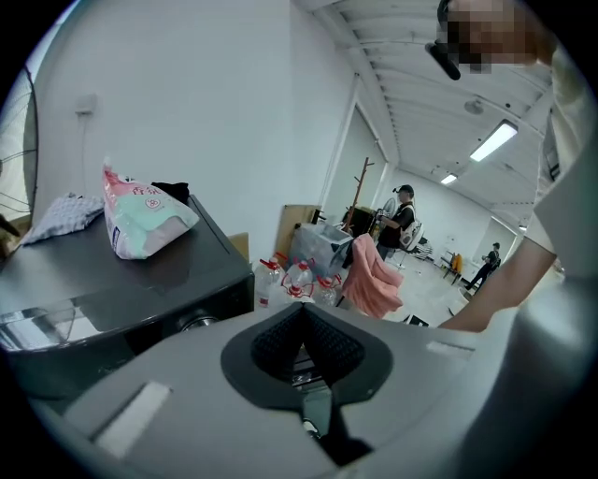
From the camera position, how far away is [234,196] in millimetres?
848

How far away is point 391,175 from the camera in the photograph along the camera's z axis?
4.169m

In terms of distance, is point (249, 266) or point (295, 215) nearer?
point (249, 266)

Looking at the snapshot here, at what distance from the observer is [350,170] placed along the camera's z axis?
7.449ft

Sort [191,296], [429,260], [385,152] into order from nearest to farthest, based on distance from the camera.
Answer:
1. [191,296]
2. [385,152]
3. [429,260]

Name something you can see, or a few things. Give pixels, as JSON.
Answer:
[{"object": "washing machine", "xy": [102, 270]}]

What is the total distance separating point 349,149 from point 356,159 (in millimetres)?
376

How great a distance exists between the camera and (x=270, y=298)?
0.797 meters

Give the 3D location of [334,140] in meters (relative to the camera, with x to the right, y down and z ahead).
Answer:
(0.354, -1.045, 1.358)

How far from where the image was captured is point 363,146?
227.1 cm

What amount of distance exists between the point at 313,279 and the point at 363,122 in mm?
2590

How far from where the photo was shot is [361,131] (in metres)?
1.980

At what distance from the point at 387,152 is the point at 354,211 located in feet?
9.109

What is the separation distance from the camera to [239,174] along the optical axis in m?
0.806

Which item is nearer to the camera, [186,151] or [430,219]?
[186,151]

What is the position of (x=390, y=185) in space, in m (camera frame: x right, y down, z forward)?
(3.009, -1.728, 4.257)

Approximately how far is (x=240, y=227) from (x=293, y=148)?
0.749m

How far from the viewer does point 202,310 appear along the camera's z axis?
0.141 m
